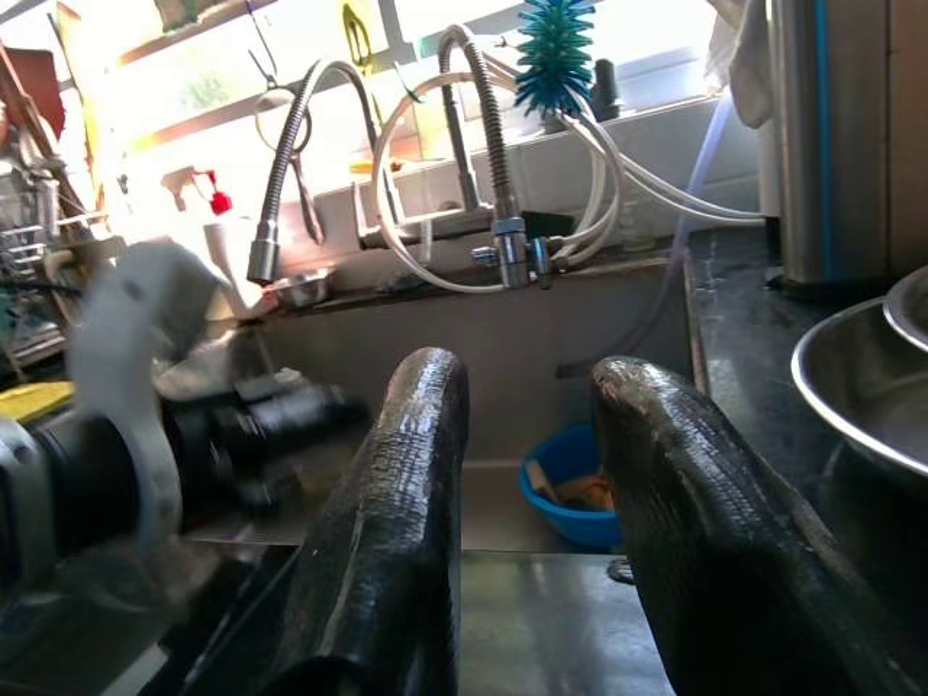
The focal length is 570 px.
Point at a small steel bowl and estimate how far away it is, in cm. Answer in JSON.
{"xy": [300, 290], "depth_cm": 71.1}
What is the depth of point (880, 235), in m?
0.315
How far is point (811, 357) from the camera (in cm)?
20.7
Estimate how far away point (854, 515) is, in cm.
17.8
